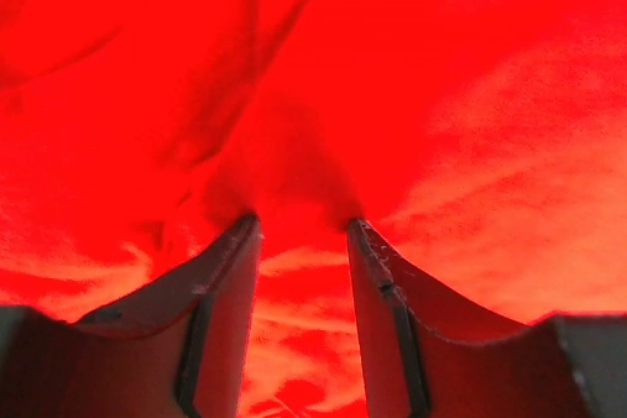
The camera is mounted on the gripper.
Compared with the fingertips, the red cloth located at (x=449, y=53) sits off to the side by 3.7 centimetres right.
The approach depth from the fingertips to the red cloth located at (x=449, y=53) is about 1.6 centimetres.
